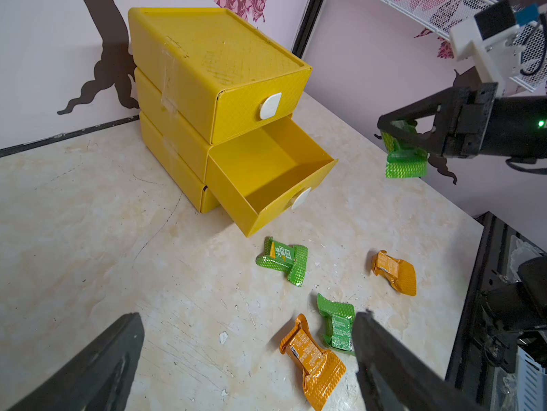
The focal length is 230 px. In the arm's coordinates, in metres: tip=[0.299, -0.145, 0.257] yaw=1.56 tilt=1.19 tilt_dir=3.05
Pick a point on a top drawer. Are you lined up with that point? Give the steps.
Top drawer: at (215, 66)
Spot straight below the gripper: (201, 378)
Error right in the picture ~ -0.029 m (measured in the arm's xy plane; from this camera angle, the point appears right of the landing spot)
Error up in the picture ~ 0.272 m
Picture right, in the arm's axes = (cos(yaw), sin(yaw)) = (cos(1.56), sin(1.56)) = (0.011, 1.000)
Picture up, in the arm's axes = (-sin(yaw), cos(yaw)) = (-1.000, 0.011)
Move = error right * picture right + error up * picture up = -0.029 * (0.011, 1.000) + 0.272 * (-1.000, 0.011) = (-0.272, -0.026) m
Target = tip + move = (0.299, -0.145) + (-0.272, -0.026) = (0.027, -0.171) m
Distance to move = sqrt((-0.272)**2 + (-0.026)**2) = 0.273 m
Lined up (within 0.02 m)? 0.273 >= 0.02, so no
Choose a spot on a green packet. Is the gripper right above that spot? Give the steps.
Green packet: at (285, 259)
Spot straight below the gripper: (201, 378)
Error right in the picture ~ 0.120 m
Error up in the picture ~ 0.149 m
Picture right, in the arm's axes = (cos(yaw), sin(yaw)) = (cos(1.56), sin(1.56)) = (0.011, 1.000)
Picture up, in the arm's axes = (-sin(yaw), cos(yaw)) = (-1.000, 0.011)
Move = error right * picture right + error up * picture up = 0.120 * (0.011, 1.000) + 0.149 * (-1.000, 0.011) = (-0.148, 0.122) m
Target = tip + move = (0.299, -0.145) + (-0.148, 0.122) = (0.151, -0.023) m
Distance to move = sqrt((-0.148)**2 + 0.122**2) = 0.192 m
Lined up (within 0.02 m)? 0.192 >= 0.02, so no
